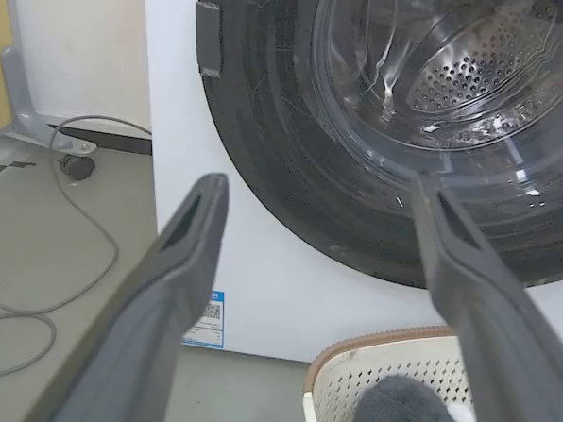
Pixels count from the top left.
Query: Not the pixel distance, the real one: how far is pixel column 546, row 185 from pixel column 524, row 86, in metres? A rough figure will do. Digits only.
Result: 0.11
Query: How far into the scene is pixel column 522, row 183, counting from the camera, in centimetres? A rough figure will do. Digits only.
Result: 47
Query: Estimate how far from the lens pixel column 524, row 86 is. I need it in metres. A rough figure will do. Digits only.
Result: 0.44
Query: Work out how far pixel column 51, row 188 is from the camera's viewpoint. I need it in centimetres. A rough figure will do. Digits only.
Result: 104
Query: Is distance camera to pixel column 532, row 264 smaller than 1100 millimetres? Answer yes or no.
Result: Yes
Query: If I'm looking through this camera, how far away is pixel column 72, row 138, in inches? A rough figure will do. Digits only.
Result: 44
